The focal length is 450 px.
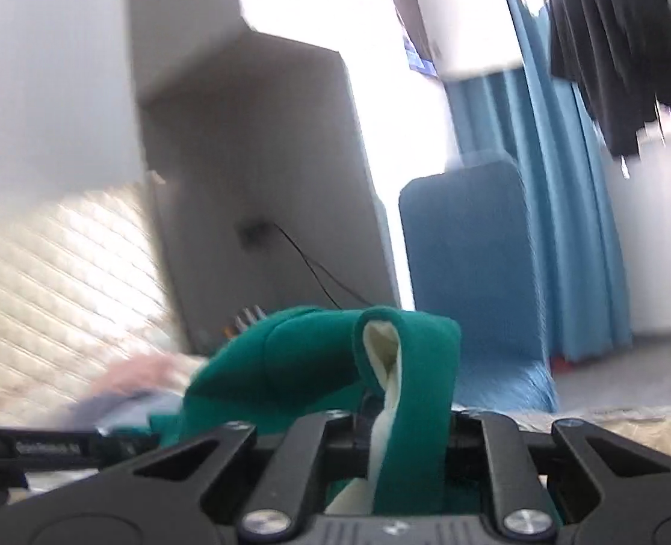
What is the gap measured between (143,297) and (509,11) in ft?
5.831

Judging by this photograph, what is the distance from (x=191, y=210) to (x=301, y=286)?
44.6 centimetres

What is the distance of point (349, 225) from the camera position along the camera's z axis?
1338 millimetres

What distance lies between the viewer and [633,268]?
1.670 m

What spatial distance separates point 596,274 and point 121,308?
1763 millimetres

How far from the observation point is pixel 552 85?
159.1 cm

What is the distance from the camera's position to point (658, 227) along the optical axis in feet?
5.143

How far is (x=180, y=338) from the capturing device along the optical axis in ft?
3.891

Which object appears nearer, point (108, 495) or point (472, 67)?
point (108, 495)

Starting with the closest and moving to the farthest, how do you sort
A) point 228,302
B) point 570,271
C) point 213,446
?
point 213,446 → point 228,302 → point 570,271

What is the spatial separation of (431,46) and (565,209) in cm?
94.4

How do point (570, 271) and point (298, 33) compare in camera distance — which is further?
point (570, 271)

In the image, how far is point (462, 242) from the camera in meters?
1.164

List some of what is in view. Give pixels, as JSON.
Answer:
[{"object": "green garment", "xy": [302, 360]}]

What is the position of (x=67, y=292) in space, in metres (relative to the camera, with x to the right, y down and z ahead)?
(-0.646, 0.039, 0.932)

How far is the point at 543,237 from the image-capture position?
5.791 feet

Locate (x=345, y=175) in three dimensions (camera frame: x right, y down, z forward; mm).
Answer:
(26, -287, 1300)

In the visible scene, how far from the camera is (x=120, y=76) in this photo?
3.854ft
